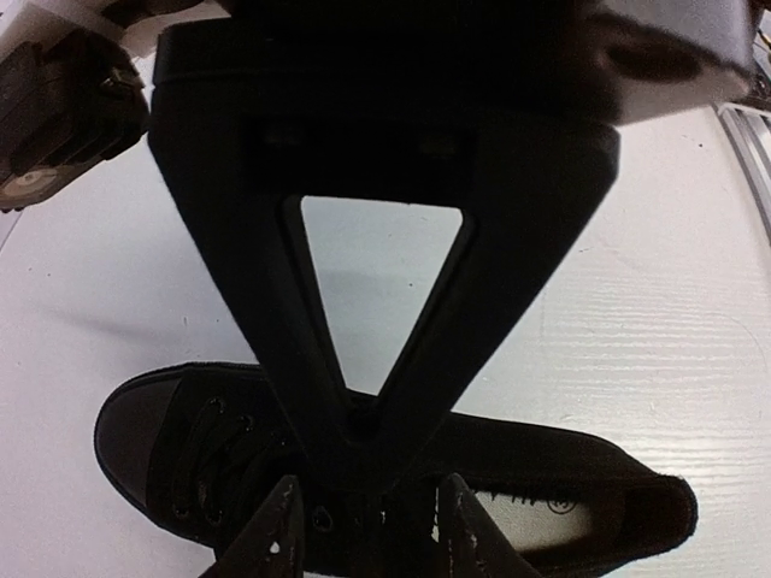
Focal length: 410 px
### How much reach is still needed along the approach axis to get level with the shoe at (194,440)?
43 mm

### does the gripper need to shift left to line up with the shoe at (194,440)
yes

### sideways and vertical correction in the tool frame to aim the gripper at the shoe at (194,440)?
left by 74 mm, then down by 34 mm

